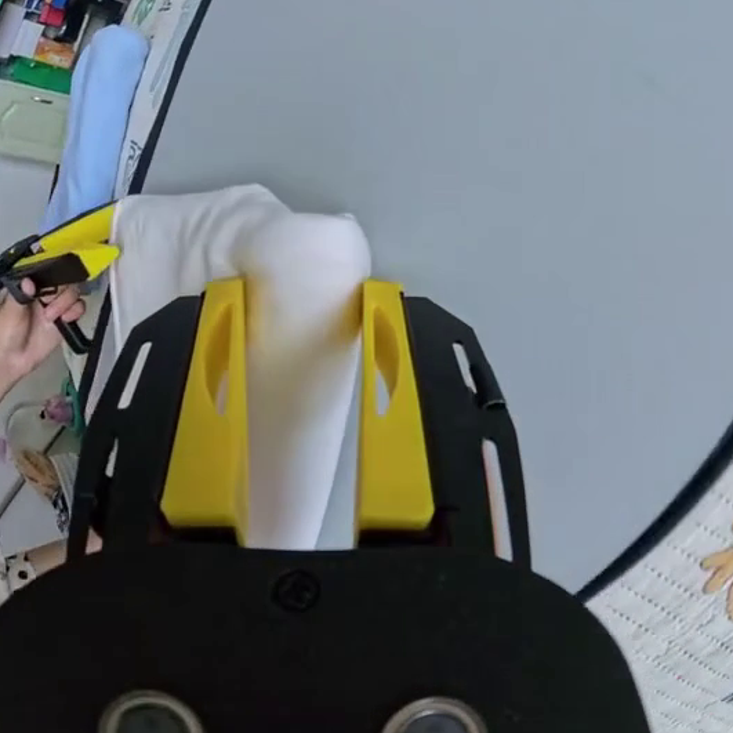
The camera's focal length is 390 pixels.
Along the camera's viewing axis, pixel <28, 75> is 103.2 centimeters out.
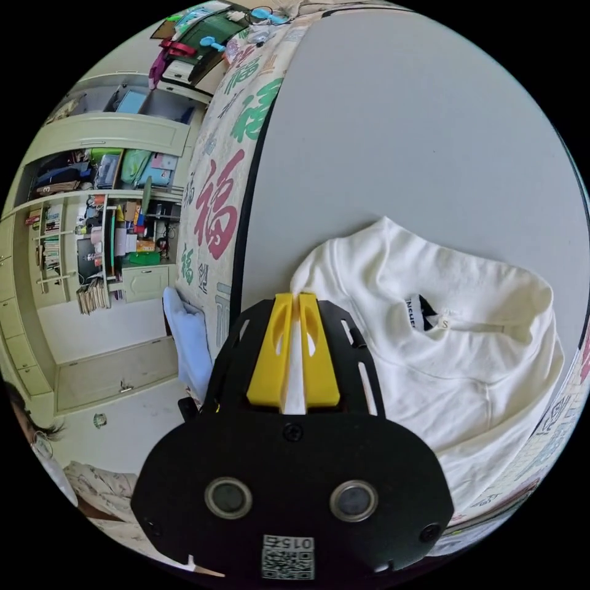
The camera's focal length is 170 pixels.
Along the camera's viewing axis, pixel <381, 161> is 10.7 centimeters out.
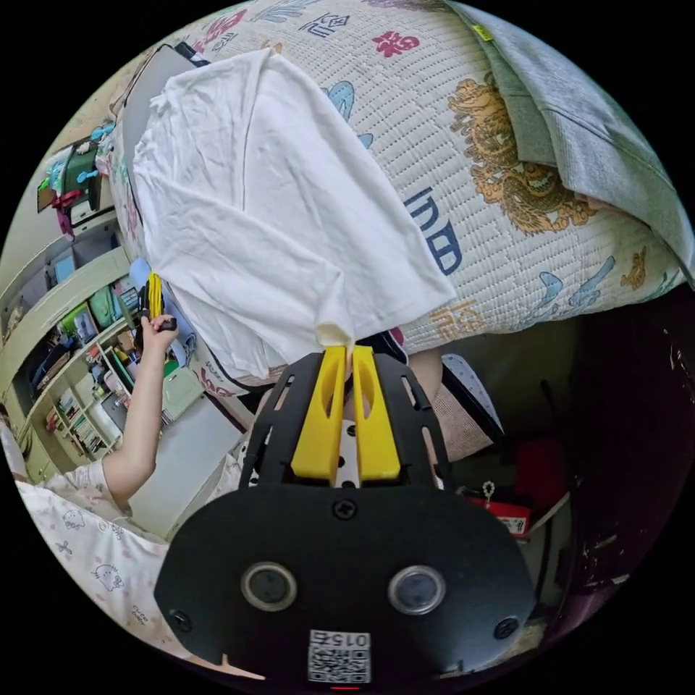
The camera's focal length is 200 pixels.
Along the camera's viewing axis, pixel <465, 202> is 11.8 centimeters out.
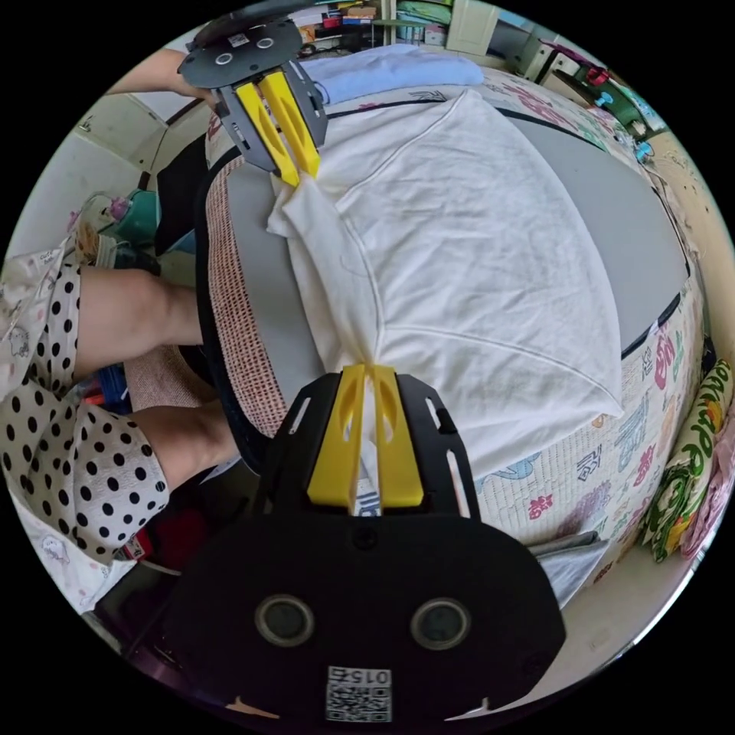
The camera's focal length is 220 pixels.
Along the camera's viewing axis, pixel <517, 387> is 19.0 centimeters out.
